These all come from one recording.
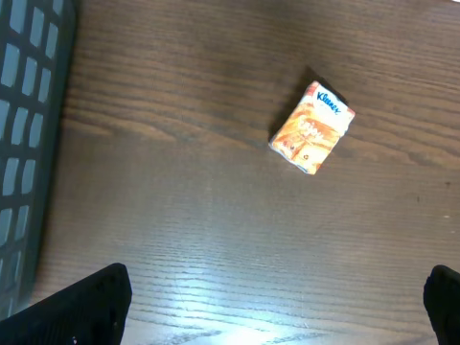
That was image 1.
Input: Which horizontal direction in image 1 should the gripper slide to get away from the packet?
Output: Left.
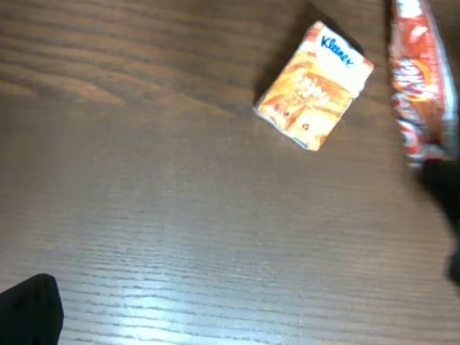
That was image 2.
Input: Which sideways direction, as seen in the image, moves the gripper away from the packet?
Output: Left.
